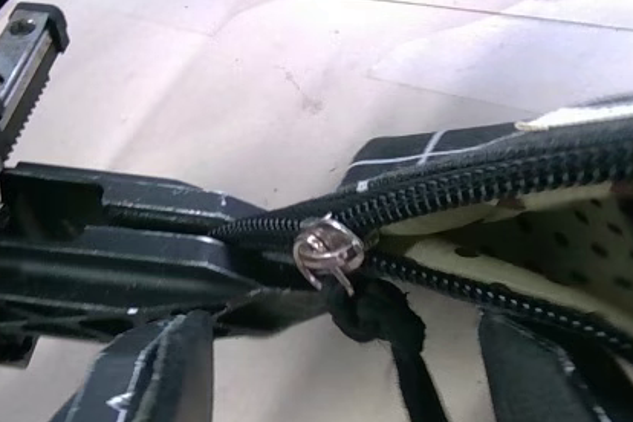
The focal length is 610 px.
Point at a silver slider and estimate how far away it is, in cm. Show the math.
Position in the image: (324, 249)
Endpoints: (294, 242), (361, 262)
Apparent span = √((361 - 294)² + (262 - 242)²) = 70 px
Physical span ≈ 1.1 cm
Depth = focal length × physical span / apparent span = 610 × 1.1 / 70 = 9.6 cm
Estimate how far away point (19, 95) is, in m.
0.133
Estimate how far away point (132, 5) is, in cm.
35.9
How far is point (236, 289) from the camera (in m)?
0.107
